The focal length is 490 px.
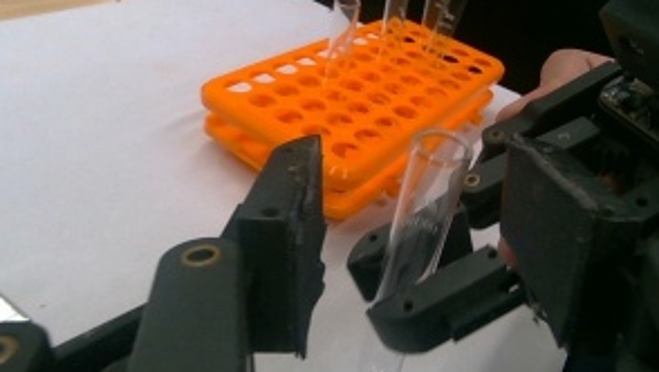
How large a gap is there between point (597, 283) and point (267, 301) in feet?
0.172

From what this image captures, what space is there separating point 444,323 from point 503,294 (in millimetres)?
18

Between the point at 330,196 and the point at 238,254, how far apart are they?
211mm

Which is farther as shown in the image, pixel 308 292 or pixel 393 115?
pixel 393 115

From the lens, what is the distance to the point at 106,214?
28.3cm

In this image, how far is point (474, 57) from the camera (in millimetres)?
414

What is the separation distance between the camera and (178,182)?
12.24 inches

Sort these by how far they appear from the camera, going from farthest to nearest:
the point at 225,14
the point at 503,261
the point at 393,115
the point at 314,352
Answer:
the point at 225,14 > the point at 393,115 > the point at 314,352 > the point at 503,261

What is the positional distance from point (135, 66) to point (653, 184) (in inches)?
15.27

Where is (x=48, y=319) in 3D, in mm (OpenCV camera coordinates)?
(-126, 60, 229)

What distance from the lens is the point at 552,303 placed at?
82 millimetres

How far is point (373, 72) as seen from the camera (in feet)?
1.184

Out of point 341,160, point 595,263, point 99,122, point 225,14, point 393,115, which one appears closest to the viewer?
point 595,263

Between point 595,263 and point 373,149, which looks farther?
point 373,149

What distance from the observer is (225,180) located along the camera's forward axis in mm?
319

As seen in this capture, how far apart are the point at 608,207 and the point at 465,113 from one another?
31.7 cm

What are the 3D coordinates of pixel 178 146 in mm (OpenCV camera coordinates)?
(-102, -27, 337)

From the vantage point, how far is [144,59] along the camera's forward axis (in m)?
0.420

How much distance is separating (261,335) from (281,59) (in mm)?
295

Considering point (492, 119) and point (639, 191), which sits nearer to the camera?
point (639, 191)

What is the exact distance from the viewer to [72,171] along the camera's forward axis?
304 millimetres

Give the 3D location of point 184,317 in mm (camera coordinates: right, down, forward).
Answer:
(-18, 16, 62)

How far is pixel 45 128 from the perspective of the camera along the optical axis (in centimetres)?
33.0
